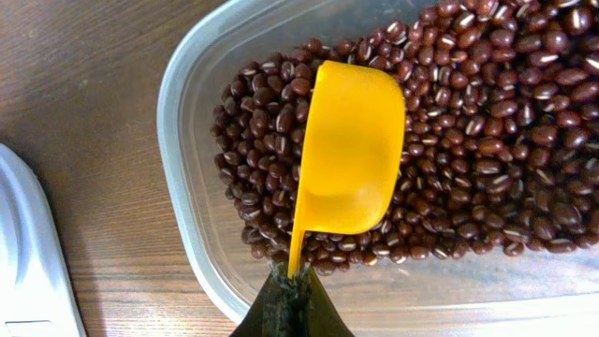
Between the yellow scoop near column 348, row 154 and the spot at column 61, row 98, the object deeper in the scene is the spot at column 61, row 98.
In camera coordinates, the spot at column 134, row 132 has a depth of 0.216 meters.
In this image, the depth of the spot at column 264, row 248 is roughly 0.128 meters.
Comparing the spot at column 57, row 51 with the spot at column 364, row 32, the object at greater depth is the spot at column 57, row 51.
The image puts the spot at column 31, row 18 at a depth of 0.243 meters.
